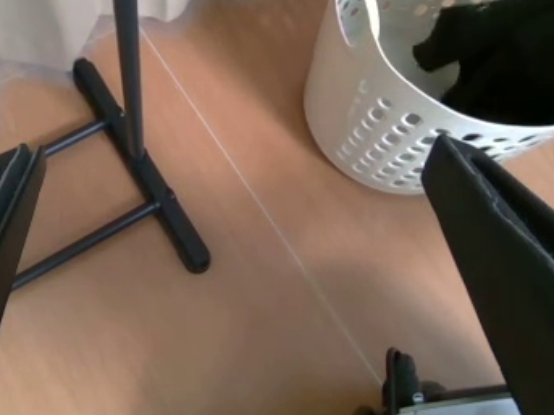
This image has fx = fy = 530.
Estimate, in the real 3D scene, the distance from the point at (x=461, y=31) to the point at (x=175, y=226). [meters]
About 0.489 m, straight-line.

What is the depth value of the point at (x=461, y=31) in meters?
I'd estimate 0.765 m.

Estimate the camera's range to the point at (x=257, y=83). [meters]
Its depth is about 0.932 m.

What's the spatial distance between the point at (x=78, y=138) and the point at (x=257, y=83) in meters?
About 0.326 m apart.

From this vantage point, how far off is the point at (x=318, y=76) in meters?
Estimated at 0.778 m.

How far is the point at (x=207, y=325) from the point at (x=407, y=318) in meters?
0.307 m or so.

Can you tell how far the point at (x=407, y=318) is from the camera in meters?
0.856 m or so.

